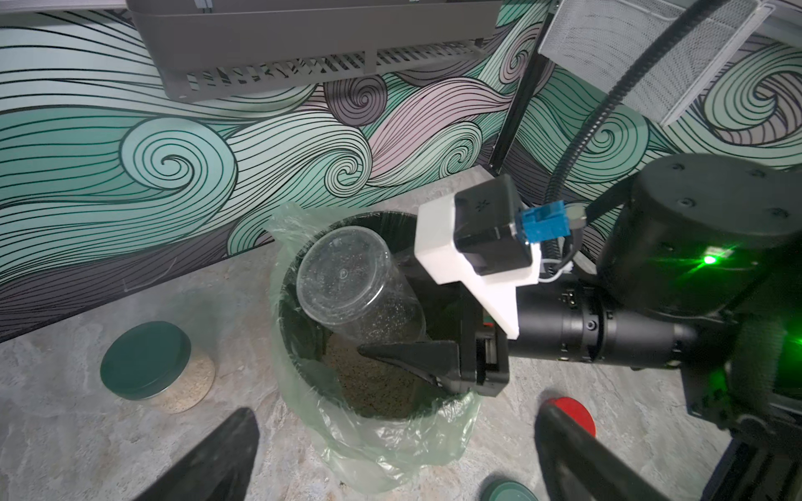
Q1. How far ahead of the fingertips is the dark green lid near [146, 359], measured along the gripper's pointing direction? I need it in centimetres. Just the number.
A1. 18

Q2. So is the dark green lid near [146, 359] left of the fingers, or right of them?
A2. left

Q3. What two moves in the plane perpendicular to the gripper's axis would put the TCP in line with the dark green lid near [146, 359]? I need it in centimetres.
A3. 29 left, 16 down

